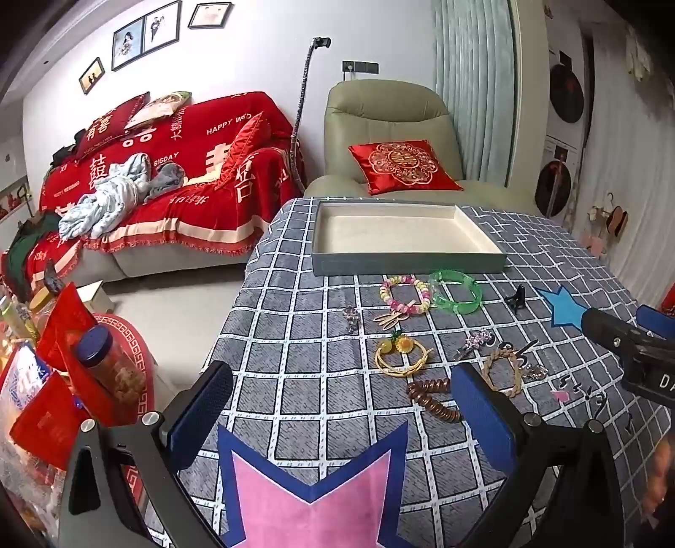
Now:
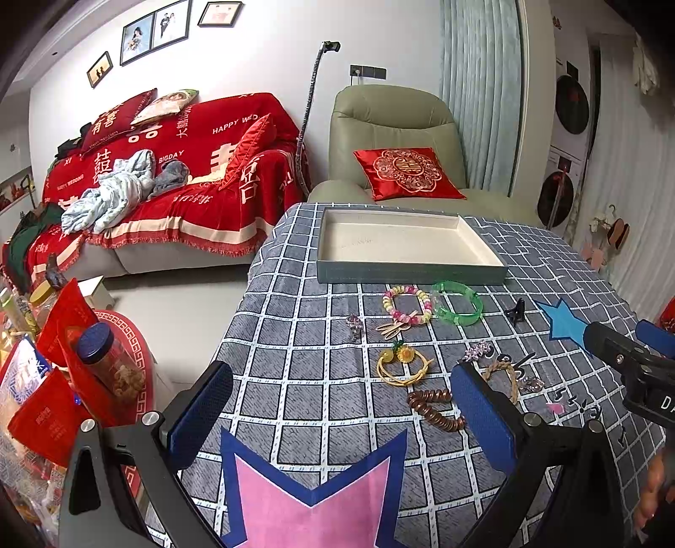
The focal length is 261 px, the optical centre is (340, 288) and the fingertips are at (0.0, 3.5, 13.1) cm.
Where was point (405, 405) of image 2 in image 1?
[404, 396]
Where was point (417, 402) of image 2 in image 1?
[416, 393]
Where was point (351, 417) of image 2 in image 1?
[350, 410]
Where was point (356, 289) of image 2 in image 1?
[353, 281]
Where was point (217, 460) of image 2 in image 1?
[215, 457]
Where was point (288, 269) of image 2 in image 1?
[284, 263]
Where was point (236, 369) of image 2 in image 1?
[232, 364]
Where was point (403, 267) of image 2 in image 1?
[399, 257]
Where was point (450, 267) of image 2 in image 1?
[448, 255]
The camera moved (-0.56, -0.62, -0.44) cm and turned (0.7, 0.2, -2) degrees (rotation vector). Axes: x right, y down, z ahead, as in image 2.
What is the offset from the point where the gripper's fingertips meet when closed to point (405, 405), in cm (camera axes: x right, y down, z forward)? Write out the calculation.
Same point in image 1: (404, 396)
Lens distortion: small
Without the rotation = (404, 396) rotated by (-0.7, -0.2, 2) degrees = (399, 402)
Shift in x = 399 - 405 = -6 px, too small to triangulate
Depth by eye ≈ 20.9 cm
Right of the camera ≈ 5.7 cm
Down from the camera ≈ 10.4 cm
From the fingertips = (right, down, depth) - fingertips = (5.7, 10.4, 20.9) - (0.0, 3.5, 13.1) = (5.7, 6.9, 7.8) cm
Would the fingertips close on that exact spot? no
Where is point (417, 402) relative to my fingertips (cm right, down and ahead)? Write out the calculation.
Same point in image 1: (416, 393)
Lens distortion: too large to triangulate
Depth by eye ≈ 20.2 cm
Right of the camera ≈ 6.6 cm
Down from the camera ≈ 9.9 cm
From the fingertips = (right, down, depth) - fingertips = (6.6, 9.9, 20.2) - (0.0, 3.5, 13.1) = (6.6, 6.4, 7.1) cm
Would the fingertips close on that exact spot? no
